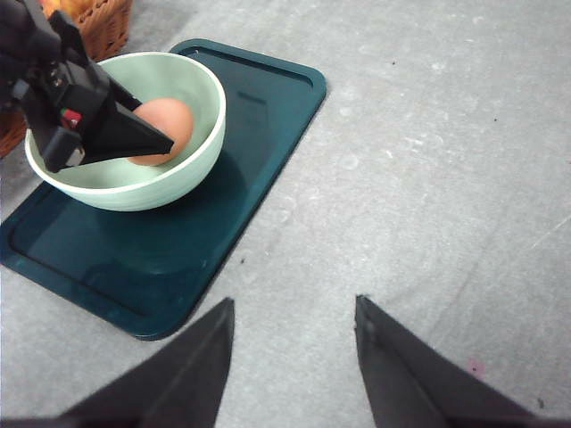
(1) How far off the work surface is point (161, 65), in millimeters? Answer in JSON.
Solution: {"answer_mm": 55}
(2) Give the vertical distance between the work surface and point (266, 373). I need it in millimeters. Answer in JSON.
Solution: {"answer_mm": 0}
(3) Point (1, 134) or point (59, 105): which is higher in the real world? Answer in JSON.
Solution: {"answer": "point (59, 105)"}
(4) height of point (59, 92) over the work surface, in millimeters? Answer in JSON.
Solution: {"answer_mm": 119}
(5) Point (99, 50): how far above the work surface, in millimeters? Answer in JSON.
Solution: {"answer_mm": 21}
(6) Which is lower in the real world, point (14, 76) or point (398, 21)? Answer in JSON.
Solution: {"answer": "point (398, 21)"}
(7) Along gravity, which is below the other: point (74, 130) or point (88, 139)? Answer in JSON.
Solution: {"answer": "point (88, 139)"}
